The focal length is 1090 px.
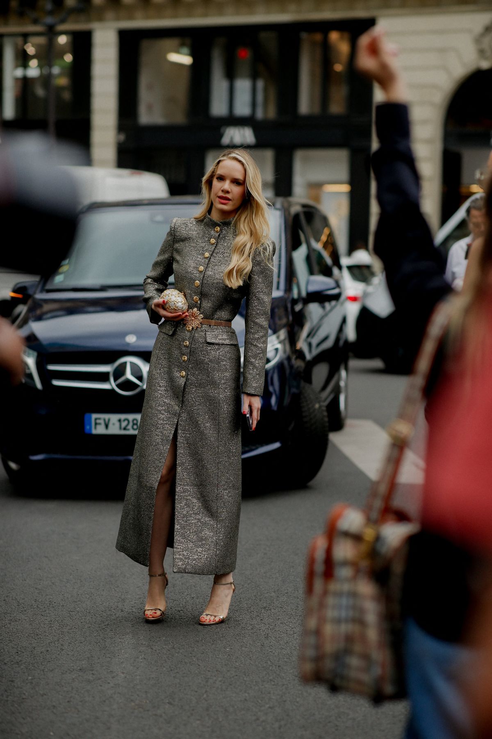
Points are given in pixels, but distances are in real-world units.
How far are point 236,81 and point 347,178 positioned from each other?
3.86 meters

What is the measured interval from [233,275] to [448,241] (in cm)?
983

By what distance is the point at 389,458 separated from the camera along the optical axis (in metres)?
1.81

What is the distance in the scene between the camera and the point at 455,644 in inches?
66.6

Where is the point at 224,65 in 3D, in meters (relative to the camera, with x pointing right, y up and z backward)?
(-0.55, 7.75, -27.92)

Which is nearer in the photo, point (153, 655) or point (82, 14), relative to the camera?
point (153, 655)

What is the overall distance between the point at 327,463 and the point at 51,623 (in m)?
3.92

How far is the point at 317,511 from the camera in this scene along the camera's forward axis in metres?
6.32

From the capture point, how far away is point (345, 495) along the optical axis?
678 centimetres

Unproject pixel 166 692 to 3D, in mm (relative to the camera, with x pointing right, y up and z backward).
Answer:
(-258, -1051, -3562)

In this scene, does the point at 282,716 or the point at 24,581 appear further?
the point at 24,581

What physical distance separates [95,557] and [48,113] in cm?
2310

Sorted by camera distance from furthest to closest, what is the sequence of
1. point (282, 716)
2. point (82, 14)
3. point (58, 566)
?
1. point (82, 14)
2. point (58, 566)
3. point (282, 716)

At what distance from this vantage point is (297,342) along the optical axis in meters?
6.93

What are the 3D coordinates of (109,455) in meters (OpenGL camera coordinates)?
(-0.80, -0.50, -6.40)

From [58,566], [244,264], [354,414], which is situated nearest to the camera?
[244,264]

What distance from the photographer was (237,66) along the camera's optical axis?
2789 centimetres

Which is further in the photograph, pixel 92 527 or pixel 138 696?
pixel 92 527

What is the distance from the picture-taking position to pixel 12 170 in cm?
191

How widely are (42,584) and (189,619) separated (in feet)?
2.62

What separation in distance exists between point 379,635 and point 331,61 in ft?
87.8

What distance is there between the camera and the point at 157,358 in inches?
171

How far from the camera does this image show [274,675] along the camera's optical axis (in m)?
3.74
